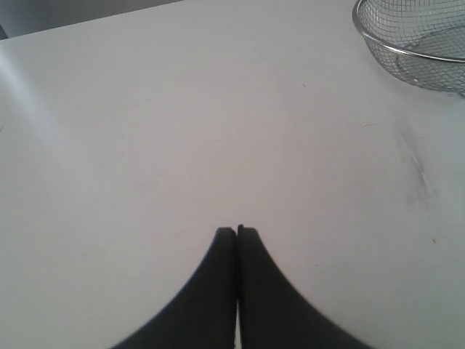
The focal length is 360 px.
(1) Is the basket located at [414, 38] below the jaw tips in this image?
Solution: No.
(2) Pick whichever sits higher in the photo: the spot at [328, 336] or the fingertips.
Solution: The fingertips.
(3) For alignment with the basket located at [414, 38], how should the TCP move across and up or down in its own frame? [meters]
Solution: 0.212 meters right, then 0.055 meters up.
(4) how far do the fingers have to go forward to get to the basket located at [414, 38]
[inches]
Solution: 13.5 inches.
